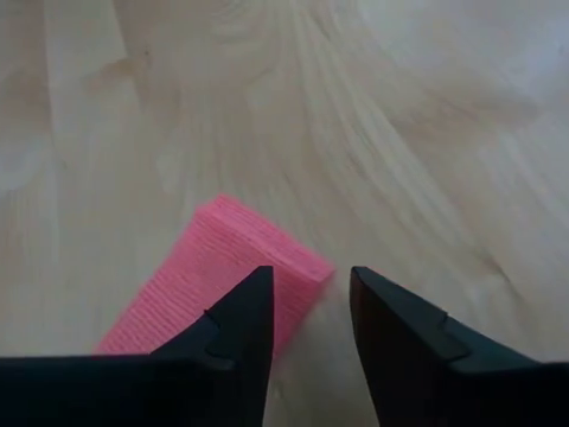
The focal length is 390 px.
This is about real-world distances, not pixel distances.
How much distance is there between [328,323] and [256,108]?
9.3 cm

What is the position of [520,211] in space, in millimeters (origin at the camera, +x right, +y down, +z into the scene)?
(73, -1, 119)

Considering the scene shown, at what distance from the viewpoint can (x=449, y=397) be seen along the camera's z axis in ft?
0.187

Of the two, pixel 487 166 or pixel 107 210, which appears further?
pixel 107 210

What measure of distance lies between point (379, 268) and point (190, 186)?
0.078 m

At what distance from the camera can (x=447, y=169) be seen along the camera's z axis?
5.17 inches

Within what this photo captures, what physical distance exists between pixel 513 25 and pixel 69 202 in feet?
0.637

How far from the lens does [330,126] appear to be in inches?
5.90

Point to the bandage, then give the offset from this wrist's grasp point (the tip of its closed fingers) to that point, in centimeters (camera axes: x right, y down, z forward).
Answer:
(203,288), offset (-3.5, 0.6, 1.9)

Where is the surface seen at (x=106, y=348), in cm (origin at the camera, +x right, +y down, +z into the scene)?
(-5.9, 4.5, 12.5)

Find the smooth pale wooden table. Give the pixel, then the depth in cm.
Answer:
(461,154), 13.3 cm

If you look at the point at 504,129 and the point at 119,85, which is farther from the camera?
the point at 119,85

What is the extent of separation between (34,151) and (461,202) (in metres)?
0.185

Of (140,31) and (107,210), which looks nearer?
(107,210)

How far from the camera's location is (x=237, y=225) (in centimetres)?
13.6

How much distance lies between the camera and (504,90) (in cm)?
14.1

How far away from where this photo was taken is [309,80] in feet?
0.535

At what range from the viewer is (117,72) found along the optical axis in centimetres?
19.3

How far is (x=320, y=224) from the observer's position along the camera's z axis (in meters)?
0.131
